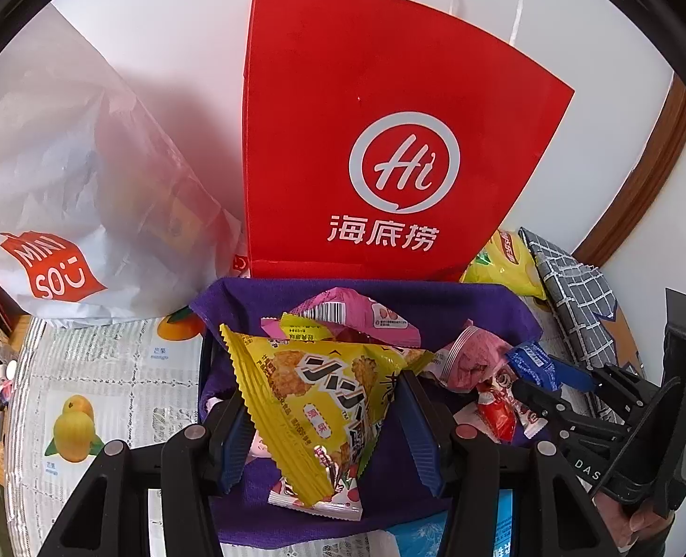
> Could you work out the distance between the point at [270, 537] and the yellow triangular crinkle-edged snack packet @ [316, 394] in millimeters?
129 mm
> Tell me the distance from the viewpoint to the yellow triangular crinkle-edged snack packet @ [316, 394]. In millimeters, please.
85 mm
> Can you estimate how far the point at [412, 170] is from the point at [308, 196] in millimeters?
78 mm
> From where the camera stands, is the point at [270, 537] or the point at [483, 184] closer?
the point at [270, 537]
